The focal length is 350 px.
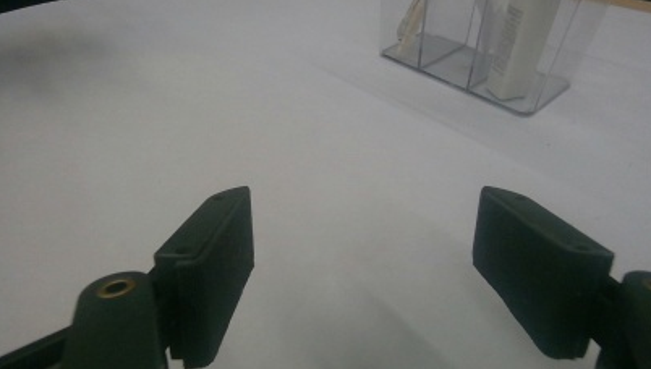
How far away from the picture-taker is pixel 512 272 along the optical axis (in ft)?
0.272

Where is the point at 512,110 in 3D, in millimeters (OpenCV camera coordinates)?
(114, -45, 213)

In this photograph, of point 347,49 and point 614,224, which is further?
point 347,49

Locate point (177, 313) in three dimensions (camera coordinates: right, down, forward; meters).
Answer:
(-0.028, 0.024, 0.066)

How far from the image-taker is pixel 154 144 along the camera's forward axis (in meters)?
0.214

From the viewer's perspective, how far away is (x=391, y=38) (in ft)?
0.863

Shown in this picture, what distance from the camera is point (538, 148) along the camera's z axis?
0.190 metres

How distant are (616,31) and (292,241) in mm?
322

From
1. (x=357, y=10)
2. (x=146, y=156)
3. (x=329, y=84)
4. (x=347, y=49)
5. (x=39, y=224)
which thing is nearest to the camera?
(x=39, y=224)

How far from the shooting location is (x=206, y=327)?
6.7cm

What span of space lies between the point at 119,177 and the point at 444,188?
174 millimetres

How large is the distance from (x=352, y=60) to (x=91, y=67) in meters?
0.221

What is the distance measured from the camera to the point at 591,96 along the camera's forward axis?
0.729 ft

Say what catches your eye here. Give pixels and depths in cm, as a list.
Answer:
- organizer (488, 49): 20.6 cm

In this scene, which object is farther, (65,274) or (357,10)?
(357,10)

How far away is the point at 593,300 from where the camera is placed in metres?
0.067

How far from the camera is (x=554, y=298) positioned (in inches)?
2.76

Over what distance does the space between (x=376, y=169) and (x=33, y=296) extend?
0.162 m
